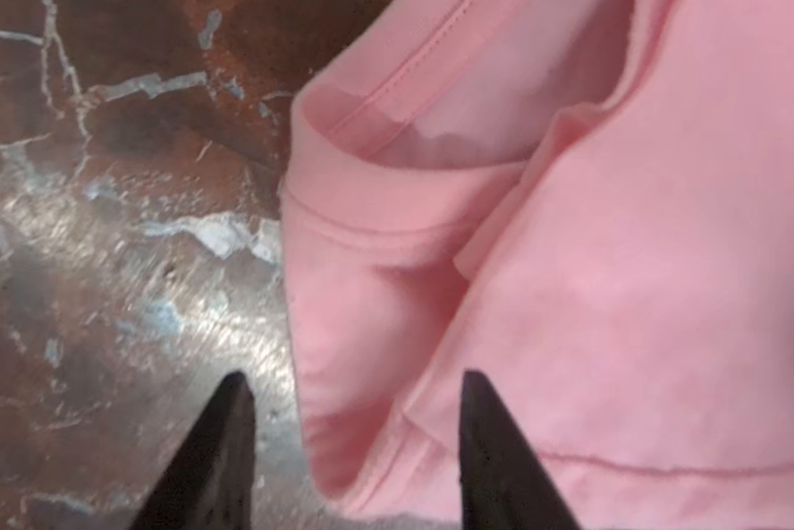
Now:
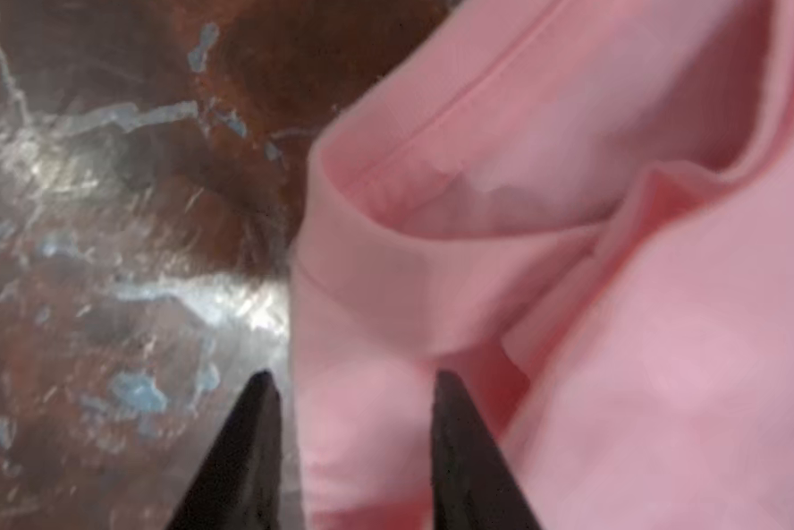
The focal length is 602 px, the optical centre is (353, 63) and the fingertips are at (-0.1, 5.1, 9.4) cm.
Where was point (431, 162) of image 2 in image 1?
[387, 114]
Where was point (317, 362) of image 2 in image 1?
[305, 278]
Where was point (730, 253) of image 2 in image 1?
[620, 171]
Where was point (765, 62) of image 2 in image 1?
[632, 18]
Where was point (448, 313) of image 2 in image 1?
[409, 233]
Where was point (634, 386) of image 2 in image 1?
[555, 284]
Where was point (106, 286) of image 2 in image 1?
[136, 225]
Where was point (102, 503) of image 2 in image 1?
[132, 417]
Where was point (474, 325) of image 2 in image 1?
[431, 244]
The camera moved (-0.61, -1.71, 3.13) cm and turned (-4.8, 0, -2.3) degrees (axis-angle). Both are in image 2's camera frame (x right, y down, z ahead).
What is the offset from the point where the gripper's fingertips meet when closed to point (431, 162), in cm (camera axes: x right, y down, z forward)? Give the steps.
Same point in image 1: (387, 114)
Lens distortion: small
Corrected for the turn = (387, 114) rotated by (4.8, 0, 2.3) degrees = (386, 65)
Disparity in y = 65 − 162 = -97 px
Pixels from centre = 65 − 63 = 2 px
Depth = (focal length × move down − pixels from centre × move ahead) / disparity = (602 × (-1.71) − 2 × 3.13) / (-97) = (-1029.42 − 6.26) / (-97) = -1035.68 / (-97) = 10.7 cm
Right of the camera ≈ 1.4 cm
Down from the camera ≈ 1.6 cm
Offset = (right, down, depth) − fingertips = (1.4, 1.6, 10.7) − (-0.1, 5.1, 9.4) = (1.5, -3.5, 1.3) cm
Between the fingers? no
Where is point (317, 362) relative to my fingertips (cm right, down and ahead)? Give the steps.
Same point in image 1: (305, 278)
Lens distortion: small
Corrected for the turn = (305, 278) rotated by (4.8, 0, 2.3) degrees = (299, 221)
Disparity in y = 221 − 362 = -141 px
Pixels from centre = 221 − 63 = 158 px
Depth = (focal length × move down − pixels from centre × move ahead) / disparity = (602 × (-1.71) − 158 × 3.13) / (-141) = (-1029.42 − 494.54) / (-141) = -1523.96 / (-141) = 10.8 cm
Right of the camera ≈ -0.6 cm
Down from the camera ≈ 5.0 cm
Offset = (right, down, depth) − fingertips = (-0.6, 5.0, 10.8) − (-0.1, 5.1, 9.4) = (-0.5, -0.1, 1.4) cm
Between the fingers? maybe
